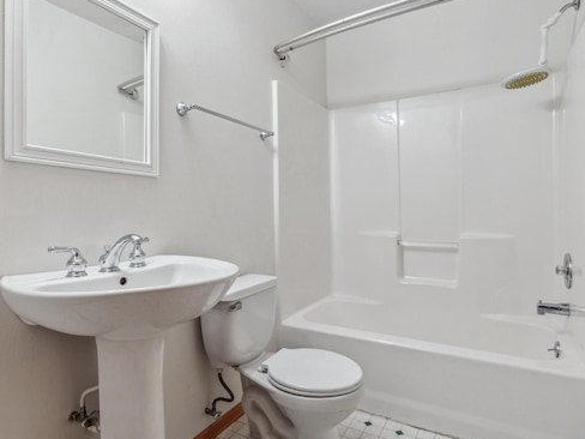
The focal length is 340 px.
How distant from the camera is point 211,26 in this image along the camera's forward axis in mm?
1611

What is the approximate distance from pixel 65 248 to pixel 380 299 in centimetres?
205

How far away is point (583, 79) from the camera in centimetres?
151

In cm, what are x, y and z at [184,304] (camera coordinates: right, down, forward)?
(-26, 21, 80)

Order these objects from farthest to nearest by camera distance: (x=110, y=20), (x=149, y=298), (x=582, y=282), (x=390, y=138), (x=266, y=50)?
(x=390, y=138)
(x=266, y=50)
(x=582, y=282)
(x=110, y=20)
(x=149, y=298)

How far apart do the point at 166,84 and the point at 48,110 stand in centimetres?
48

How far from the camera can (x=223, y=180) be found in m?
1.67

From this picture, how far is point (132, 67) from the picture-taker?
1269mm

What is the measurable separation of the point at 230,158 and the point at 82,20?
781mm

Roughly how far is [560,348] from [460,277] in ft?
2.18

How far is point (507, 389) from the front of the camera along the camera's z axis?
145 cm

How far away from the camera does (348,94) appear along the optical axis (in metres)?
2.65

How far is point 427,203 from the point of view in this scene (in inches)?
92.3

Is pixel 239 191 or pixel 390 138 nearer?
pixel 239 191

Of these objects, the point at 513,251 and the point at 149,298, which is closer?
the point at 149,298

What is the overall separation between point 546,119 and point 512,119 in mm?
166

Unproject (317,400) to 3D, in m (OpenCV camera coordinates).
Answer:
(0.09, 0.66, 1.21)

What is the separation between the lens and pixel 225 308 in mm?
1407

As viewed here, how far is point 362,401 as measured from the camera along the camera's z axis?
5.81ft

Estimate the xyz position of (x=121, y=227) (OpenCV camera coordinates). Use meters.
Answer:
(-0.61, 0.03, 1.19)

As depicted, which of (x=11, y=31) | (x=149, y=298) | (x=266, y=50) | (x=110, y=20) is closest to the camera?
(x=149, y=298)

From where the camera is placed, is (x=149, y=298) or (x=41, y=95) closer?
(x=149, y=298)

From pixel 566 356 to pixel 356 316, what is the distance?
1.23m
